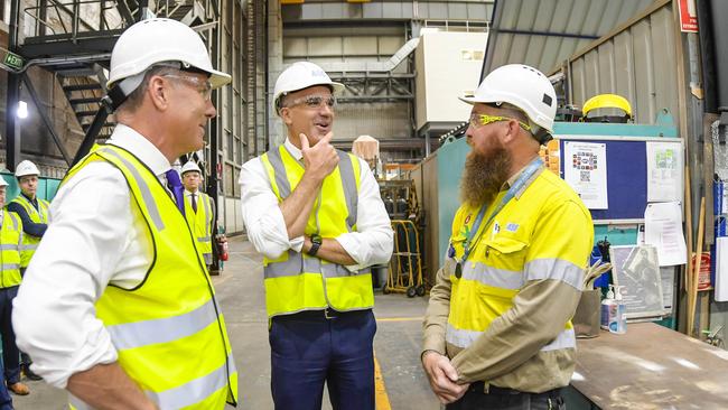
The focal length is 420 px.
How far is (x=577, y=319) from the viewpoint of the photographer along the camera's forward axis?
8.24ft

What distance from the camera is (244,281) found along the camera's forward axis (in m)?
9.20

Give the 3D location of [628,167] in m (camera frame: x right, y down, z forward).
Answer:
(1.86, -0.26, 2.95)

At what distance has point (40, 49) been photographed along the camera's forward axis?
6914 mm

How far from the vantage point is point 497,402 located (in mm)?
1523

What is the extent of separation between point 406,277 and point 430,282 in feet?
1.90

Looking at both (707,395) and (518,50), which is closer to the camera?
(707,395)

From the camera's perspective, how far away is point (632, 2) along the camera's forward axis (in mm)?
5676

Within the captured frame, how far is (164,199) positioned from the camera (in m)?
1.18

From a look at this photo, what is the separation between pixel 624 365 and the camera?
2.10 meters

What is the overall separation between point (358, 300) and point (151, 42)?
1.24m

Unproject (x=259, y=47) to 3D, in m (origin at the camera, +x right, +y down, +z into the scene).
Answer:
(-5.11, -7.68, 20.56)

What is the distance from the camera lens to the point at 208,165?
14.4 m

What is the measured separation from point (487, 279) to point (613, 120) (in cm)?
237

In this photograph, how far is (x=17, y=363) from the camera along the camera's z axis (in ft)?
12.8

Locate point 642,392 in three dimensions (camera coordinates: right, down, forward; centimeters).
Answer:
(121, 81, 182)

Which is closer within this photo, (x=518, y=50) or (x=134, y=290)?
(x=134, y=290)

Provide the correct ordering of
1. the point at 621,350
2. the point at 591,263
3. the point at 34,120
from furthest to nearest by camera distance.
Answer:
the point at 34,120
the point at 591,263
the point at 621,350

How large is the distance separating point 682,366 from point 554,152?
4.49 feet

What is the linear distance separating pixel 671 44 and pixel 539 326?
3165 millimetres

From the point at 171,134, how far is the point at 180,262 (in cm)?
40

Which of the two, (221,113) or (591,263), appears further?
(221,113)

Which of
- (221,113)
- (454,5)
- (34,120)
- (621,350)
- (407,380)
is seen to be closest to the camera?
(621,350)
